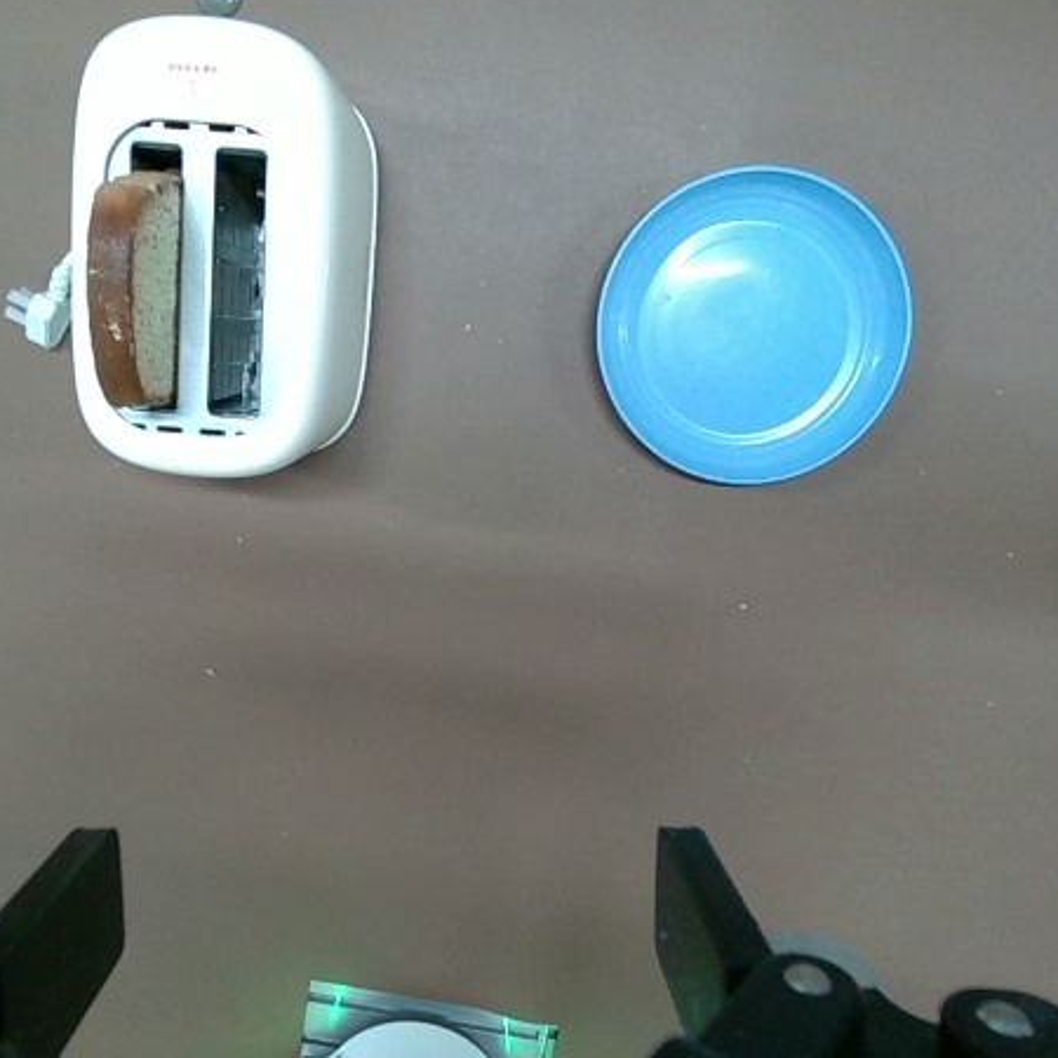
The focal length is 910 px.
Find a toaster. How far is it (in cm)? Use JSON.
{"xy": [215, 99], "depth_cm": 42.8}
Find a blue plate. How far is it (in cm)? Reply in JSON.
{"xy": [758, 299], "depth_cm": 58.5}
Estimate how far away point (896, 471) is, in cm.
61.0
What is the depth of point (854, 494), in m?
0.613
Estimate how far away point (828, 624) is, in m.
0.631
